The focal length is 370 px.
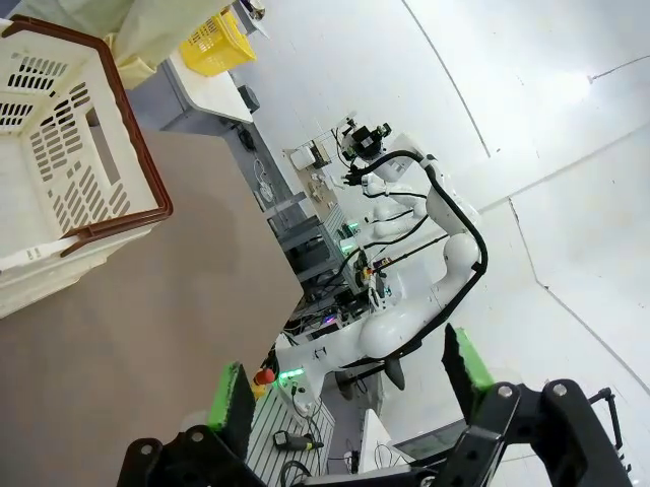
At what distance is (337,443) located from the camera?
116.28 inches

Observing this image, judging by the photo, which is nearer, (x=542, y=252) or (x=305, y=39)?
(x=305, y=39)

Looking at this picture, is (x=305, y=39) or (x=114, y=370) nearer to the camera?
(x=114, y=370)

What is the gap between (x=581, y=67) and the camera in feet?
11.092

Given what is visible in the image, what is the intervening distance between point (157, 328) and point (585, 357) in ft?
12.176

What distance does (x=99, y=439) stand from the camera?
34.9 centimetres

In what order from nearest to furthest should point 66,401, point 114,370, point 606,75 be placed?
point 66,401 → point 114,370 → point 606,75

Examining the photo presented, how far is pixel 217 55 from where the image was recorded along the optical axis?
116.1 cm

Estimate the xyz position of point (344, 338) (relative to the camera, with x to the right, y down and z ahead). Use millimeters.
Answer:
(58, 261, 1069)

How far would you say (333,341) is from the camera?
1.073 metres

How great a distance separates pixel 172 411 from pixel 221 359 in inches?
7.39

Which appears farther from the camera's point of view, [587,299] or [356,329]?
[587,299]

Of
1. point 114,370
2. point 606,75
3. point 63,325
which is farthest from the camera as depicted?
point 606,75

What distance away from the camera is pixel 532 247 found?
4438mm

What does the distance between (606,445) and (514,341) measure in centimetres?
442.2

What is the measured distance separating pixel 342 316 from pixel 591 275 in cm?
328.7

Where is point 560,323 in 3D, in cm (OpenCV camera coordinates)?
(266.2, 82.3, 353.0)

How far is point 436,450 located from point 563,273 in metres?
4.253

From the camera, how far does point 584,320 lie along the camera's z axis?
3262mm

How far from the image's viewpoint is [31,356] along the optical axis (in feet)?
1.034

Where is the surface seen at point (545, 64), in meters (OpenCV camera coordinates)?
(2.696, -2.274, 3.519)

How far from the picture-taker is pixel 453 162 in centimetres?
430.3

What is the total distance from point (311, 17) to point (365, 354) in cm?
434.4
